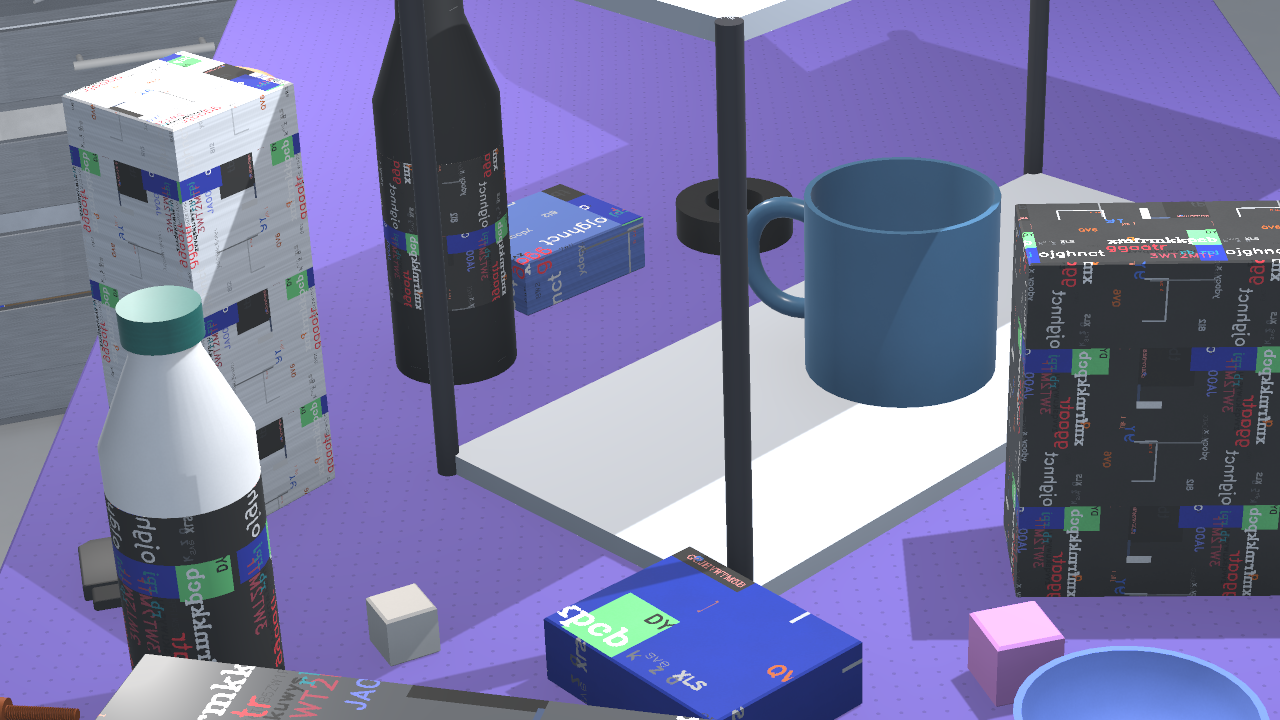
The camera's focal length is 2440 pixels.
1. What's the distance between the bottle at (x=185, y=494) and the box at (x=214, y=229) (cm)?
17.3 centimeters.
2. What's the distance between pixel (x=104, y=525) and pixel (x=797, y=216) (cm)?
34.8 centimeters.
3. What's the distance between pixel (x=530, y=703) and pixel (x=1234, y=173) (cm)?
70.2 centimeters.
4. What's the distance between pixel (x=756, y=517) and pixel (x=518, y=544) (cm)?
10.3 centimeters.
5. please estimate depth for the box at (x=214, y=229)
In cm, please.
100.3 centimeters.
